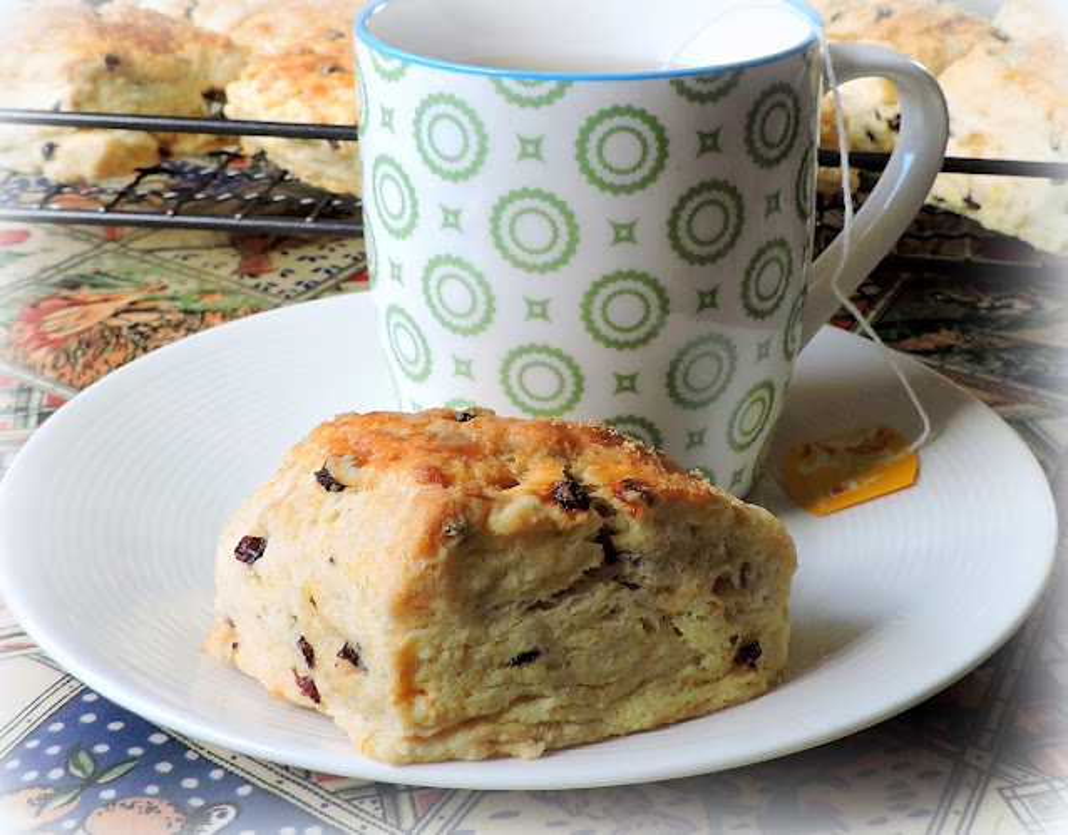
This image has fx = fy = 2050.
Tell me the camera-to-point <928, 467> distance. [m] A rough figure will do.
0.37 meters
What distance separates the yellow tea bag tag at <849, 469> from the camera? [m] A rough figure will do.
0.37 meters
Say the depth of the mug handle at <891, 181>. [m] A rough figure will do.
0.38 meters
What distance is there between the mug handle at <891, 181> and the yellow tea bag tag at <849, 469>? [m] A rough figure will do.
0.05 meters
